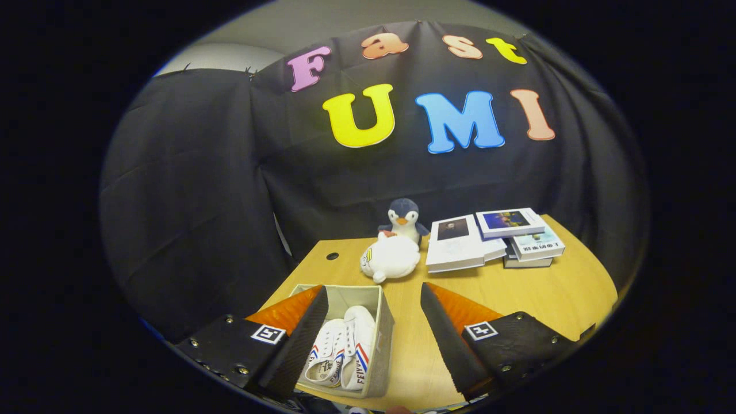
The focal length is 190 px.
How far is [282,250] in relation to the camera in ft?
3.462

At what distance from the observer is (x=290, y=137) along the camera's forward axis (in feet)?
2.702

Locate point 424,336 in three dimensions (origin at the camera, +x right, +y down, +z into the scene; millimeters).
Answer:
(115, 314, 328)

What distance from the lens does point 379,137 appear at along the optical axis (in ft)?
2.436

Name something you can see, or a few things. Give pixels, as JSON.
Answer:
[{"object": "open storage box", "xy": [383, 339]}]

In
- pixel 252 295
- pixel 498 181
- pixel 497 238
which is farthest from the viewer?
pixel 252 295

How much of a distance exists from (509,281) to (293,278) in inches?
29.69

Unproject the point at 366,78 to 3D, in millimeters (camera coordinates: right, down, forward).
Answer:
(-31, -704, 638)

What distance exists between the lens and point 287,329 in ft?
0.244

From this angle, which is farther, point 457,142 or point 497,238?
point 457,142

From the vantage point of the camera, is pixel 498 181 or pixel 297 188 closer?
pixel 498 181

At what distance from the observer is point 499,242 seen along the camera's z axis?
0.488 metres

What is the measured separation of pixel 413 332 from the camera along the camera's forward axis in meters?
0.347

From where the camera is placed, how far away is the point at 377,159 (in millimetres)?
785

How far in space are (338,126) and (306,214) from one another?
0.547 meters

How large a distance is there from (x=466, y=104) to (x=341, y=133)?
573mm

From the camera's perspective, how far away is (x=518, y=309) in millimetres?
296

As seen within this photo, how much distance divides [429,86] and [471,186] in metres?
0.535
